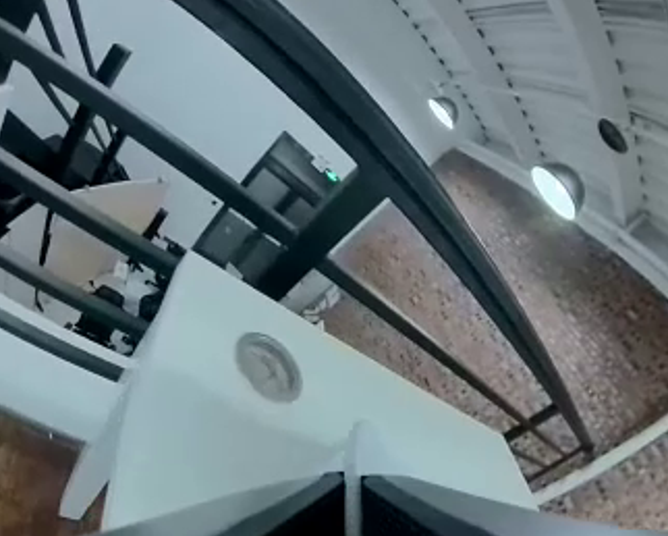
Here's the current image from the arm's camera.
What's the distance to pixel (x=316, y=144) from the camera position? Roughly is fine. 5.3m
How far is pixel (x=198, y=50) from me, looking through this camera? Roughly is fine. 3.7m
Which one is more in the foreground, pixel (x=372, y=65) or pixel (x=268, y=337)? pixel (x=268, y=337)
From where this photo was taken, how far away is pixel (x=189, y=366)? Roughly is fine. 0.2m
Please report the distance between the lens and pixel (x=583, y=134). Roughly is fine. 2.8m
